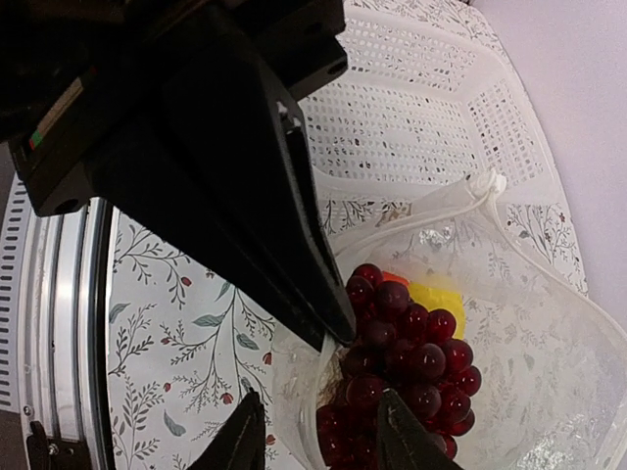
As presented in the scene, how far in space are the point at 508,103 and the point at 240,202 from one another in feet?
1.595

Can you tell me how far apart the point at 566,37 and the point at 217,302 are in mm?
772

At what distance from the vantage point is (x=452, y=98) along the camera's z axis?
482 mm

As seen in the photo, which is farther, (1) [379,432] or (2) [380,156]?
(2) [380,156]

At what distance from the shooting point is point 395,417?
0.236 ft

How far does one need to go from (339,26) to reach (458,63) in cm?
43.3

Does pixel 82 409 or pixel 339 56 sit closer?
pixel 339 56

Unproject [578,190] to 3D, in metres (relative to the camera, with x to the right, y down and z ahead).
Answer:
(0.493, -0.080, 0.488)

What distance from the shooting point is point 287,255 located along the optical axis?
7.4 centimetres

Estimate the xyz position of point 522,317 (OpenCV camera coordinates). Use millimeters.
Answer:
(286, 117, 389)

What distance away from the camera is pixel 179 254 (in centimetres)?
30.9

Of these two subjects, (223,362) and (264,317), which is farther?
(264,317)

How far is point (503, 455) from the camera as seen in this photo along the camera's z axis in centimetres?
31.8

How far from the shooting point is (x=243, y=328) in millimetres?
302

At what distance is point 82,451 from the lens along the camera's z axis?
0.709 feet

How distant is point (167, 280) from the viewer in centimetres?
29.7

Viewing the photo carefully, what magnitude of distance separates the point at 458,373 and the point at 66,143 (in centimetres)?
18.6

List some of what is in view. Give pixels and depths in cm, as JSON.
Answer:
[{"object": "basket", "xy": [422, 117], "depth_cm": 45.1}, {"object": "grapes", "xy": [411, 353], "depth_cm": 14.8}, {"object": "bag", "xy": [529, 333], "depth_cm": 38.5}]
